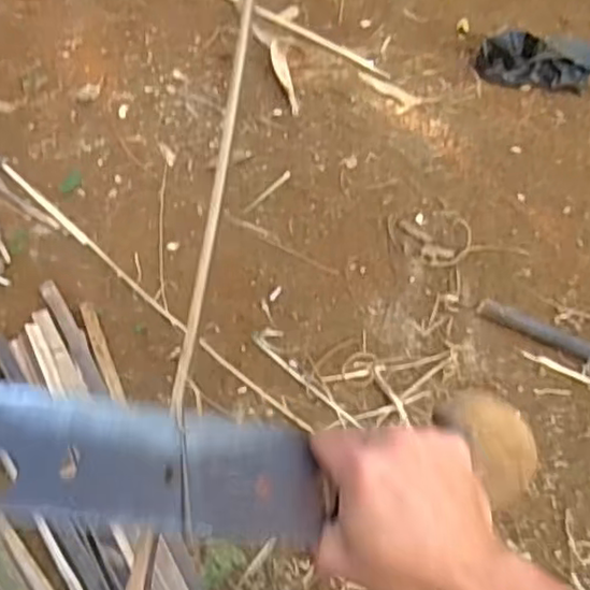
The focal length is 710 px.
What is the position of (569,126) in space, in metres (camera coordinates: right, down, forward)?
(0.659, -0.407, 1.809)

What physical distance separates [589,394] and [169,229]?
826mm

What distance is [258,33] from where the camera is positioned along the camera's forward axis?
1944 mm

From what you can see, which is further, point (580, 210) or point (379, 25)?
point (379, 25)

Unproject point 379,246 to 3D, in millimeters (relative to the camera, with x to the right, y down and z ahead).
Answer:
(168, -96, 1456)

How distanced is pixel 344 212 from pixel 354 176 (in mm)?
127

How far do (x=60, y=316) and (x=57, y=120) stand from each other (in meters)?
0.651

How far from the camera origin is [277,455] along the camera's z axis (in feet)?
1.299

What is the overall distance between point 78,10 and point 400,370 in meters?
1.449

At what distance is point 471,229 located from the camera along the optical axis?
1488 mm

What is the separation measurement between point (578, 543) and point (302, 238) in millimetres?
728

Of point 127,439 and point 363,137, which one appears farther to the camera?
point 363,137

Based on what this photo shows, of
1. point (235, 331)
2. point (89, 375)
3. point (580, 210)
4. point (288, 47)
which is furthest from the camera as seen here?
point (288, 47)

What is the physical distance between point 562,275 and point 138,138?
96.5cm

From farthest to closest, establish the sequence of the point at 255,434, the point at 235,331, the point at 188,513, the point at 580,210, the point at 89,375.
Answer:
the point at 580,210 → the point at 235,331 → the point at 89,375 → the point at 255,434 → the point at 188,513

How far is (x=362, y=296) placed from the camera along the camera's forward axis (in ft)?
4.434

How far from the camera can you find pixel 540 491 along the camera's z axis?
1.096 meters

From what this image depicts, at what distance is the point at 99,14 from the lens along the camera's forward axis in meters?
1.999

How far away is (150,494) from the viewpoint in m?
0.349

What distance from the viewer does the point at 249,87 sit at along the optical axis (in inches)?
71.68

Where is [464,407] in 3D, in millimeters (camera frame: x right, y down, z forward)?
(109, 74, 470)

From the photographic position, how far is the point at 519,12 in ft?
7.296

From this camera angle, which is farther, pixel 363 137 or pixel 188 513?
pixel 363 137
